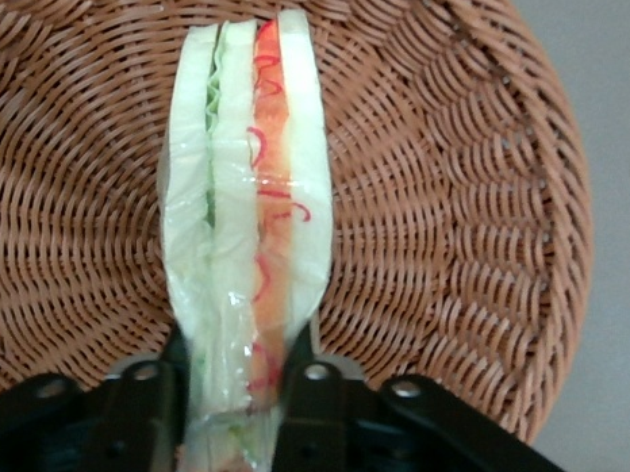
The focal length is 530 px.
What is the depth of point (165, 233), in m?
0.145
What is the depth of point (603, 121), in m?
0.250
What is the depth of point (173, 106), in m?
0.161
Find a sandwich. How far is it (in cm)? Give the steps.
Pixel: (249, 198)
Endpoints: (163, 248), (332, 244)
Span in the image = sqrt((332 - 163)^2 + (248 - 244)^2) = 169 px
True span ≈ 4.6 cm
Depth = focal length * true span / span in the image = 530 * 4.6 / 169 = 14.4 cm
